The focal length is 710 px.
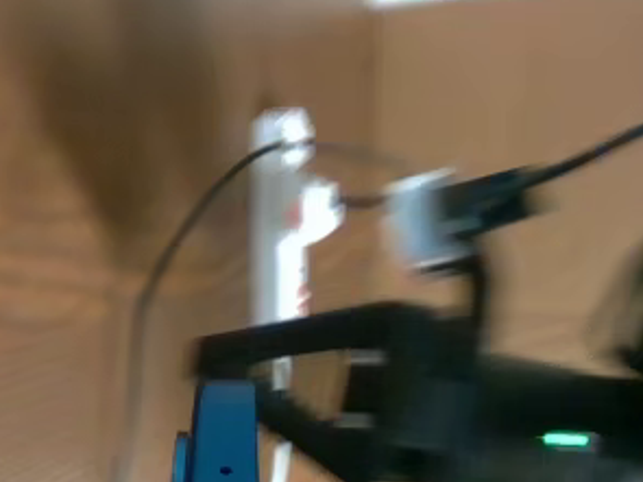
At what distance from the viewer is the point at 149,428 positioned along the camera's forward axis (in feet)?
1.44

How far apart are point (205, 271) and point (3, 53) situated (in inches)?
9.31

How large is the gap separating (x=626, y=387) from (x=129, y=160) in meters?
0.29

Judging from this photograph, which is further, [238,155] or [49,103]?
[238,155]

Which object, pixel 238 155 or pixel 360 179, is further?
pixel 360 179

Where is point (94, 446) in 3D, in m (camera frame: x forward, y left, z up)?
(0.382, 0.128, -0.116)

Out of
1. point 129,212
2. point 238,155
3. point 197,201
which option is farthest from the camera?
point 238,155

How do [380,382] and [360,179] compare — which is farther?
[360,179]

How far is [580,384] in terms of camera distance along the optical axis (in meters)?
0.27

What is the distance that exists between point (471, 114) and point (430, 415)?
771mm

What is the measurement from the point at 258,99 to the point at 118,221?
24.1 centimetres

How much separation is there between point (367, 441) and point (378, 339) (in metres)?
0.03

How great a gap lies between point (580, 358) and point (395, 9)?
0.51 meters

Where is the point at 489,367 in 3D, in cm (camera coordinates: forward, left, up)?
(26.5, -6.0, -4.6)

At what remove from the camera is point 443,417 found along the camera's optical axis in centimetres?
23.5

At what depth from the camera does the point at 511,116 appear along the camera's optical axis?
3.083 feet

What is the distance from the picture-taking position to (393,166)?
0.99 meters

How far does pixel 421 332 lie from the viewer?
0.24m

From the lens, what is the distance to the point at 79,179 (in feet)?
1.22

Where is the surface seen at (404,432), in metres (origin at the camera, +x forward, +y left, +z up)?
(0.228, -0.026, -0.061)

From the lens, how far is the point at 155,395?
0.45 m

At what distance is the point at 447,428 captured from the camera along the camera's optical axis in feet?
0.77

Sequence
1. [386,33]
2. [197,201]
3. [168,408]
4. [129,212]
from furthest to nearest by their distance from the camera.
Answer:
[386,33] > [197,201] > [168,408] > [129,212]
